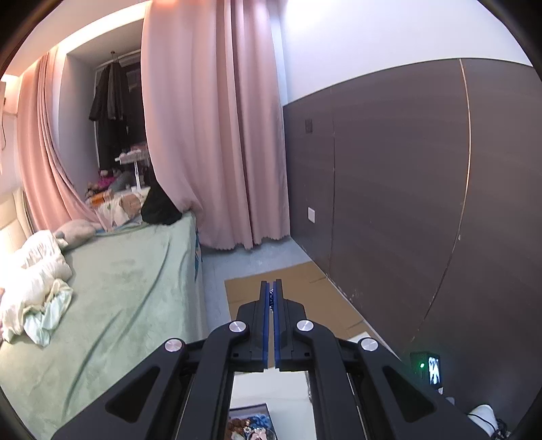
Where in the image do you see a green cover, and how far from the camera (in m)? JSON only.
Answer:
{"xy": [119, 298], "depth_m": 0.632}

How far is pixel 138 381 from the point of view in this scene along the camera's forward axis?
1.76 inches

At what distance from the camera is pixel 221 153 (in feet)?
4.75

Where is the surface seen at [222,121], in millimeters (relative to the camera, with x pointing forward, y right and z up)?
(1343, -356, 803)

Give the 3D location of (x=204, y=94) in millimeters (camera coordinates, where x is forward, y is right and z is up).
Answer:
(1229, -486, 1003)

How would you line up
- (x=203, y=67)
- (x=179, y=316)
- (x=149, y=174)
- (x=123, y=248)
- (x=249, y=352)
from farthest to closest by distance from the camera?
(x=149, y=174), (x=203, y=67), (x=123, y=248), (x=179, y=316), (x=249, y=352)

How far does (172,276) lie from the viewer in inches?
30.35

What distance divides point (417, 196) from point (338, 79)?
0.72m

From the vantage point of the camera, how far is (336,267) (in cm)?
125.7

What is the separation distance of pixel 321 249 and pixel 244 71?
4.676 ft

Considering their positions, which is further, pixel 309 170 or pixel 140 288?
pixel 309 170

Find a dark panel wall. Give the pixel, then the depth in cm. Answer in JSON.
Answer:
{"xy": [407, 203], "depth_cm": 65.6}

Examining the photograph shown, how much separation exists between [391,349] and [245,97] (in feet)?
5.95

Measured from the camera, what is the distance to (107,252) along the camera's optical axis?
99.1 centimetres

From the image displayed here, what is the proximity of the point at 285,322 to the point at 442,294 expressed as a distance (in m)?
0.75

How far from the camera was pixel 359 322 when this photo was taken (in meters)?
0.99

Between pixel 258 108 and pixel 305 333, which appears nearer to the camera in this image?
pixel 305 333

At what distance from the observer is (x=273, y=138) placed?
148.3 cm

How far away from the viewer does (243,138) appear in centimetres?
142.6
